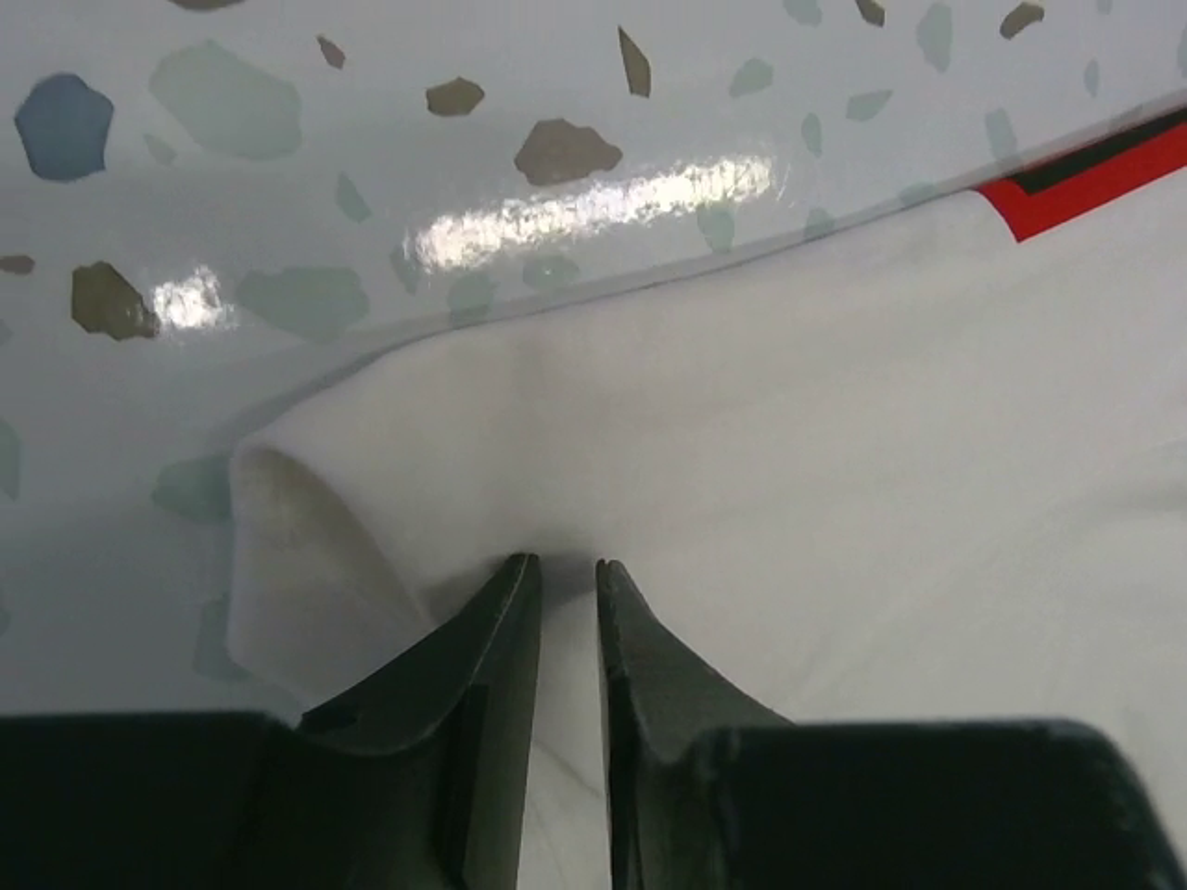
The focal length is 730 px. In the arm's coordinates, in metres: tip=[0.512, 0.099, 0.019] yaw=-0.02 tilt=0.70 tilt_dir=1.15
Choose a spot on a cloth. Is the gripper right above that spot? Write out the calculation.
Cloth: pixel (876, 455)
Going straight down, the gripper lands at: (559, 562)
Error right in the image ≈ 0.080 m
Error up in the image ≈ 0.019 m
Image right, in the arm's axes = (cos(yaw), sin(yaw)) = (cos(-0.02), sin(-0.02)) = (1.000, -0.020)
Image up, in the arm's axes = (-sin(yaw), cos(yaw)) = (0.020, 1.000)
Move = error right × image right + error up × image up = 0.080 × (1.000, -0.020) + 0.019 × (0.020, 1.000) = (0.080, 0.017) m
New position = tip + move = (0.512, 0.099) + (0.080, 0.017) = (0.592, 0.116) m
Distance to move = √(0.080² + 0.017²) = 0.082 m
Lined up (within 0.02 m)? 0.082 ≥ 0.02, so no
